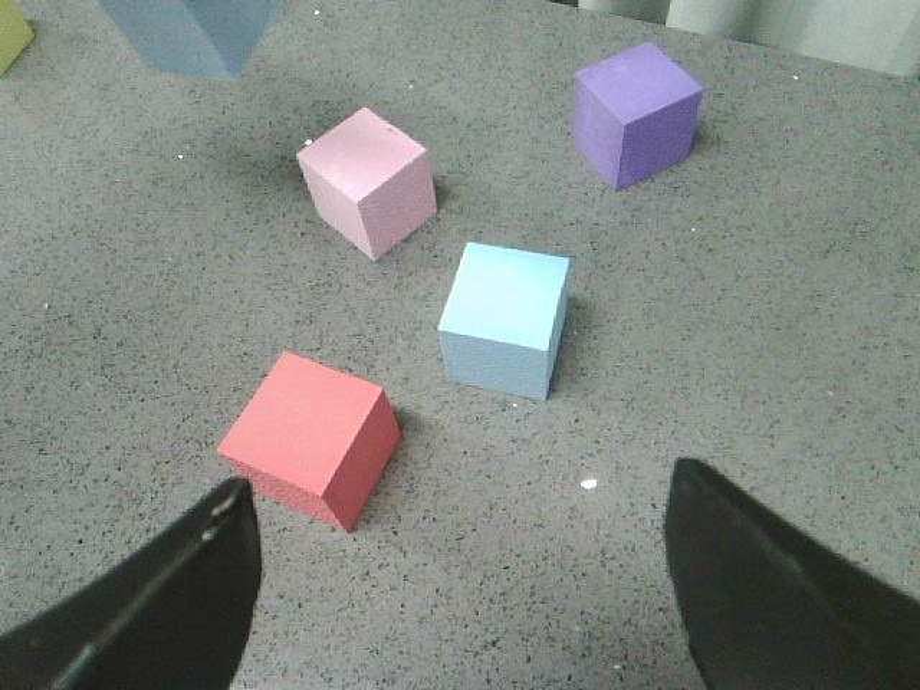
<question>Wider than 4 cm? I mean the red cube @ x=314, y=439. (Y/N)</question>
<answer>Y.</answer>
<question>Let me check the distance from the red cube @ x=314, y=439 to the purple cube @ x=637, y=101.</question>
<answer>Straight line: 29 cm.</answer>
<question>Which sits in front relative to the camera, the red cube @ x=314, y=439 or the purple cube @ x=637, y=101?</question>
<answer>the red cube</answer>
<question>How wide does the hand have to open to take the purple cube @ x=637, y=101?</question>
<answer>Something like 9 cm.</answer>
